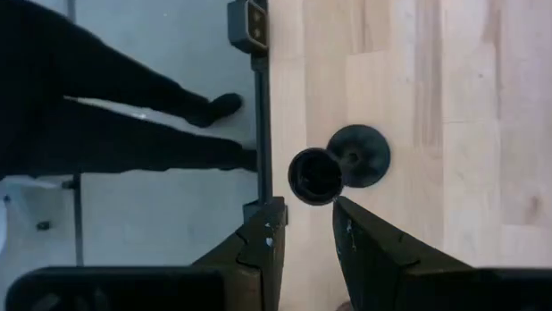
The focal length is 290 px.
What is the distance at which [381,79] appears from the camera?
0.302m

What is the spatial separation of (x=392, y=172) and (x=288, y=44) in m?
0.188

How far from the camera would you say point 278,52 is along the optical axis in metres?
0.348

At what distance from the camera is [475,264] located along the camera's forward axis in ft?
0.894

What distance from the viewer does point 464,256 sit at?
276 mm

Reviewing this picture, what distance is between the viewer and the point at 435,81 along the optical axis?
28.2 cm

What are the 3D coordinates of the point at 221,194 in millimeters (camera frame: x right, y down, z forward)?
(-249, 177, 1313)

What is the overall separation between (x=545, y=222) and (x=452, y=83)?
0.148 meters

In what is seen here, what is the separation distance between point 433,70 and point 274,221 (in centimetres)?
27.5

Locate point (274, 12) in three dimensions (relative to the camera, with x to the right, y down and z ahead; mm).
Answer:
(-1, -172, 349)

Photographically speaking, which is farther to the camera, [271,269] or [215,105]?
[215,105]

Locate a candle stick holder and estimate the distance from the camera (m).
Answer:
(336, 170), 0.161 m

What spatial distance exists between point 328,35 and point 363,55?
0.047 meters

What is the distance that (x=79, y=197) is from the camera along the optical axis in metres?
1.707

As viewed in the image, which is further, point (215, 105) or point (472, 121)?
point (215, 105)

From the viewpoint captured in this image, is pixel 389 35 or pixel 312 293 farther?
pixel 312 293

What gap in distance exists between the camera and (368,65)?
0.307 meters

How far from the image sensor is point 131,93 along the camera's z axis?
2.635 ft
